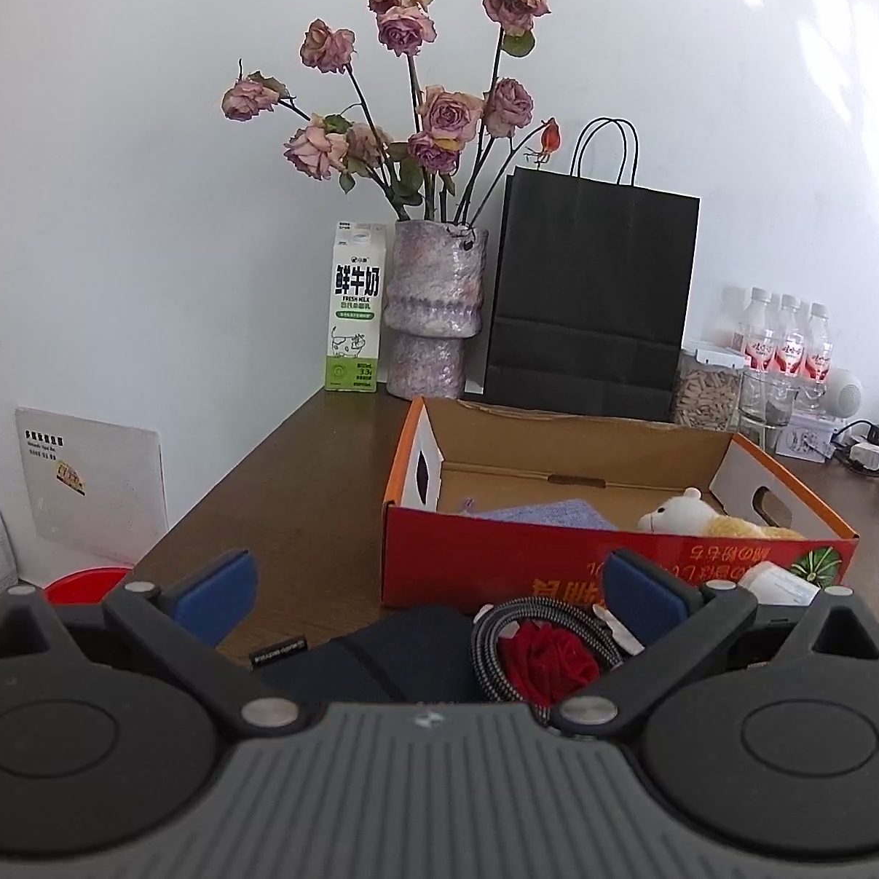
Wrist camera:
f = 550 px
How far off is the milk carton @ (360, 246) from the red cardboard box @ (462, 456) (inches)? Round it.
The distance is about 13 in.
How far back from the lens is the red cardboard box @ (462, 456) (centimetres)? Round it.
I'd estimate 52 cm.
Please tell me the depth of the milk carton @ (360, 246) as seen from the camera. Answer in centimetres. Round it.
The milk carton @ (360, 246) sits about 70 cm away.
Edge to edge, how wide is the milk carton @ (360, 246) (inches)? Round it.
Probably around 3 in.
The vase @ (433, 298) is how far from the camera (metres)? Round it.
The depth is 0.68 m.
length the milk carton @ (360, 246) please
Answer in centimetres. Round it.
Probably 23 cm.
